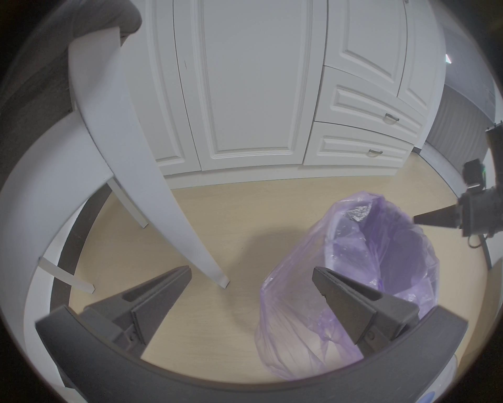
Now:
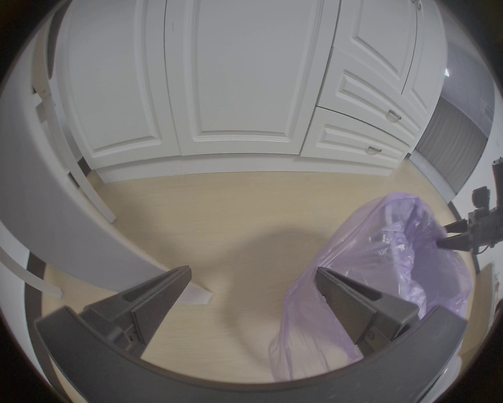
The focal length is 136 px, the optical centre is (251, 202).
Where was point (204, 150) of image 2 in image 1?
[221, 166]
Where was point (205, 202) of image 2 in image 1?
[223, 209]
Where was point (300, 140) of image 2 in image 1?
[302, 151]
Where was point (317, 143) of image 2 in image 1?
[318, 152]
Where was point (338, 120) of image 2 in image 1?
[335, 130]
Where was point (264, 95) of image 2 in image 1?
[267, 117]
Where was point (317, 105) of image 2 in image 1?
[315, 120]
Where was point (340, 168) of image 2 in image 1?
[343, 172]
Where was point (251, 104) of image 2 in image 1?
[257, 126]
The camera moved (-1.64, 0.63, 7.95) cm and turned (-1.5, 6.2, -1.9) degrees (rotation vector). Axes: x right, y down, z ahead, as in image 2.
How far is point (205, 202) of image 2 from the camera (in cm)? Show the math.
Same point in image 1: (223, 209)
Lens distortion: small
With the camera's turn undone = (223, 209) rotated by (1.5, -6.2, 1.9) degrees = (207, 204)
Parallax in x = 207 - 205 = 2 px, too small to triangulate
Depth by eye ≈ 39.0 cm
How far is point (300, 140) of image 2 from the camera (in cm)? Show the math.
Same point in image 1: (302, 151)
Lens distortion: too large to triangulate
Depth by eye ≈ 41.8 cm
